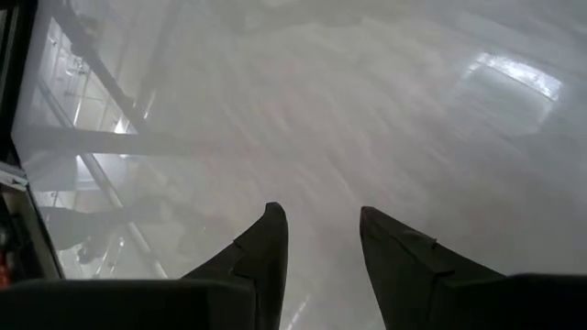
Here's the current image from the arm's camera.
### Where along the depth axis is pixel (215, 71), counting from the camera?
194 mm

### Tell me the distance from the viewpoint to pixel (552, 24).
98 mm

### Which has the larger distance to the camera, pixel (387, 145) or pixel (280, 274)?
pixel (387, 145)

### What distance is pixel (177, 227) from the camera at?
216 mm

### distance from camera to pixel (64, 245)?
345 mm

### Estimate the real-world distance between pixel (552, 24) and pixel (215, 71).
170 mm

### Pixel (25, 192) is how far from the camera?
433 mm

